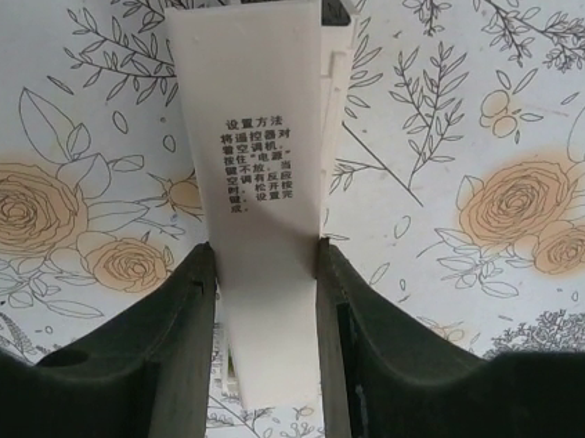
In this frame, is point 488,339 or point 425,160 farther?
point 488,339

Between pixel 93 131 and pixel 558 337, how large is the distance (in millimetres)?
234

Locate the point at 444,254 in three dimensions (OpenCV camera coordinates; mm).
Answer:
(59, 14, 214)

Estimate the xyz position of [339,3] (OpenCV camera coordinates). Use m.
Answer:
(0.011, -0.051, 0.127)

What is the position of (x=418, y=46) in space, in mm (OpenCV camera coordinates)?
(35, -49, 152)

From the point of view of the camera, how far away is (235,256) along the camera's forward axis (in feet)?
0.47

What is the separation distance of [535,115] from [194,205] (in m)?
0.11

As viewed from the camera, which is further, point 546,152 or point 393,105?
point 546,152

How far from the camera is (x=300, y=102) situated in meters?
0.11

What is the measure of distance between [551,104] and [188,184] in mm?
118

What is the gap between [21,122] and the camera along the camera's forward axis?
14.7 cm

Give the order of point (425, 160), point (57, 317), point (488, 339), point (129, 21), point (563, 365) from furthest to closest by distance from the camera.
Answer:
point (488, 339), point (57, 317), point (425, 160), point (129, 21), point (563, 365)

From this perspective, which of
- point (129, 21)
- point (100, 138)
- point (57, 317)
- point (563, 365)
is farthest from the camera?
point (57, 317)

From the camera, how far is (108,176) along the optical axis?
6.45 inches

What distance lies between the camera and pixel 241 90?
107 millimetres

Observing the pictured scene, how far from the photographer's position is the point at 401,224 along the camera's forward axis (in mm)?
199

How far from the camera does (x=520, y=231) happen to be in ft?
0.69

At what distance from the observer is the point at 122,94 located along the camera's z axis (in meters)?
0.15

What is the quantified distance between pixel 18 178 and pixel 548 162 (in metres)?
0.17

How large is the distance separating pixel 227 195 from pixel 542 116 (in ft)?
0.36

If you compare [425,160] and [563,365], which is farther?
[425,160]

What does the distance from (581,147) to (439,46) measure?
0.07 m

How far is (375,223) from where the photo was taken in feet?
0.64
